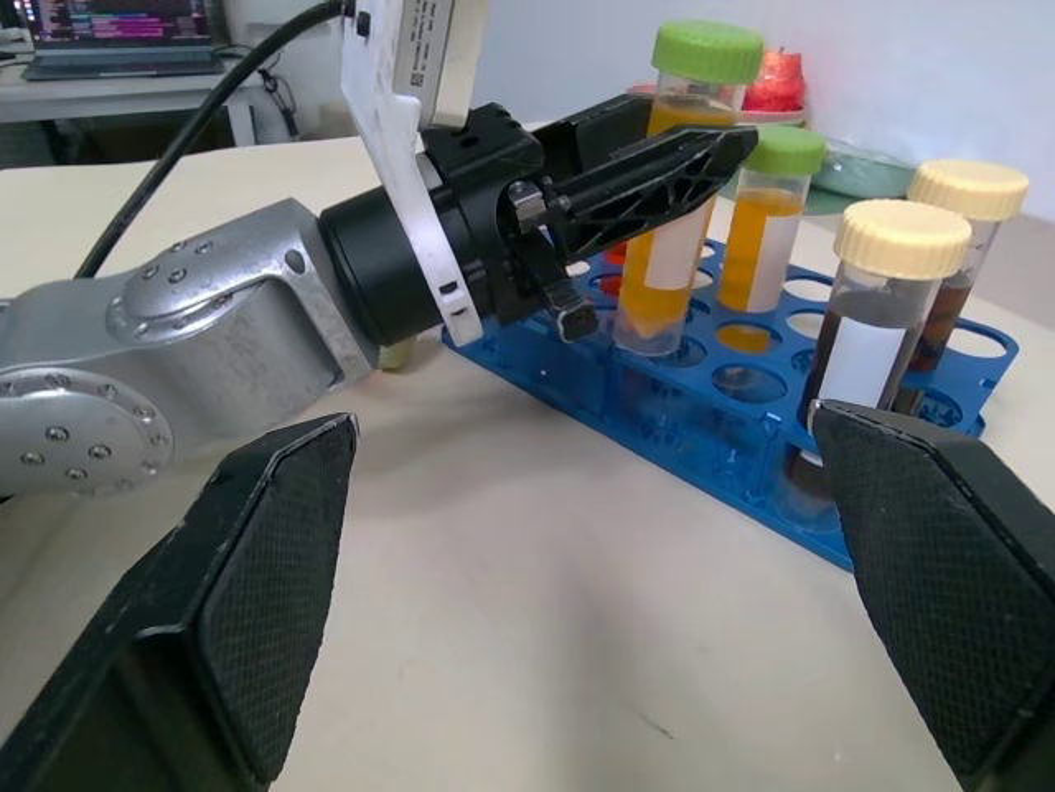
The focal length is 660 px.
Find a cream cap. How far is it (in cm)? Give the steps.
Pixel: (907, 240)
Endpoints: (840, 229), (965, 250)
Span in pixels = sqrt((965 - 840)**2 + (250 - 229)**2) = 127 px
Physical span ~ 3.2 cm
Depth = focal length * physical span / span in pixels = 660 * 3.2 / 127 = 16.6 cm
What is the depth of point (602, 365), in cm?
28.7
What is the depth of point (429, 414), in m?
0.30
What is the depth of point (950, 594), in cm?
7.0
